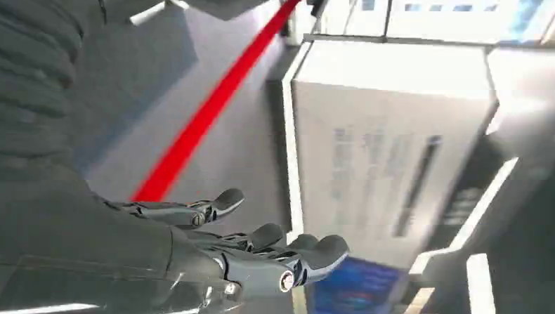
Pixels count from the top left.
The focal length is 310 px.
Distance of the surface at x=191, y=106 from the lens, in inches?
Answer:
75.2 inches
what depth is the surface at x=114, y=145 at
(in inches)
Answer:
54.4 inches
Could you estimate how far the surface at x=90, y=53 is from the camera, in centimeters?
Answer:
120.1 centimeters
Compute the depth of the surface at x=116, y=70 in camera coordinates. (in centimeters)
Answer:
133.3 centimeters
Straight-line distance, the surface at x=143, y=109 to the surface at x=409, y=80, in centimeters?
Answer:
225.8 centimeters
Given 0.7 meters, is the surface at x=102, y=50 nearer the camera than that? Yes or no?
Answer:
No
